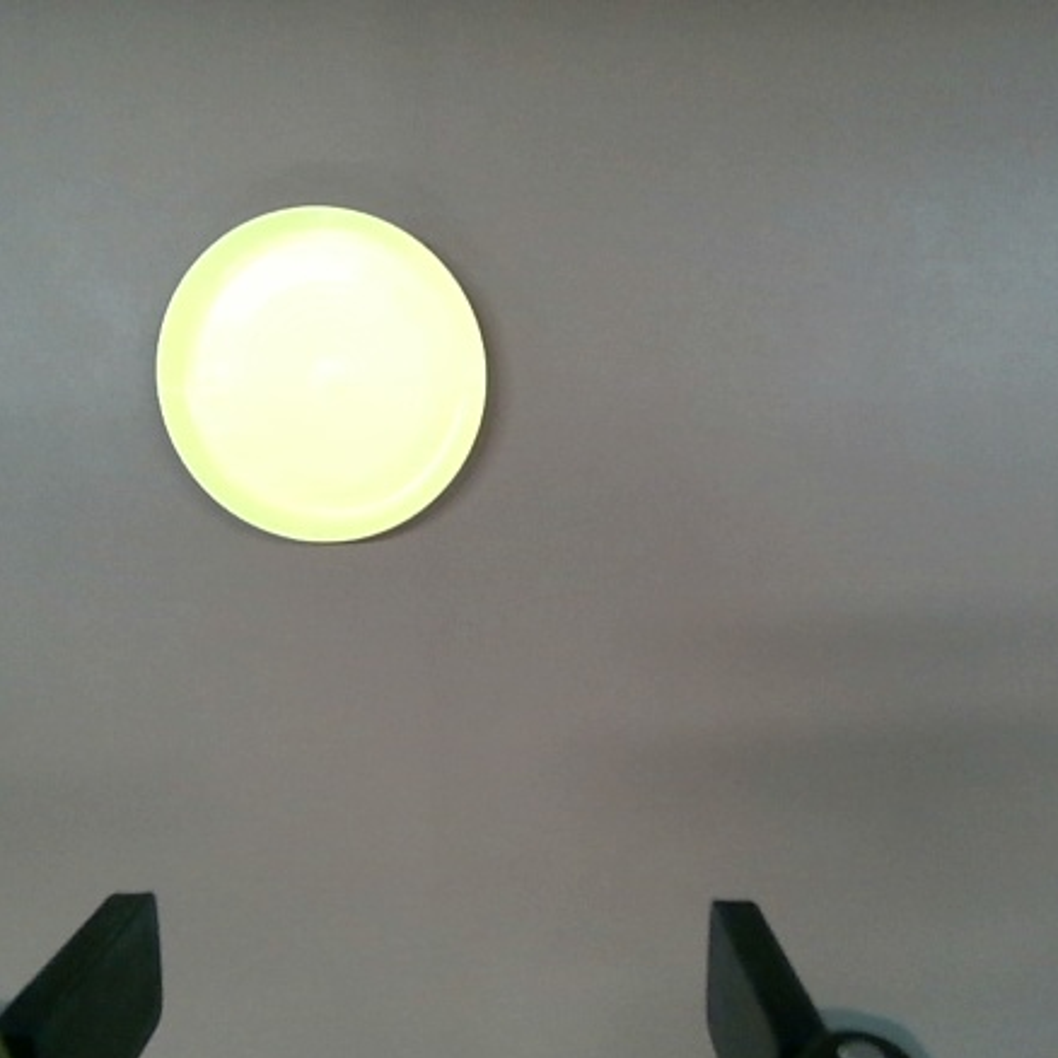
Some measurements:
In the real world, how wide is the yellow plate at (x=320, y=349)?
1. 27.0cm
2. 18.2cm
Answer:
2. 18.2cm
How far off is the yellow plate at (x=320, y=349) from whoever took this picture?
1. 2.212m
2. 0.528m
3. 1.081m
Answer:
2. 0.528m
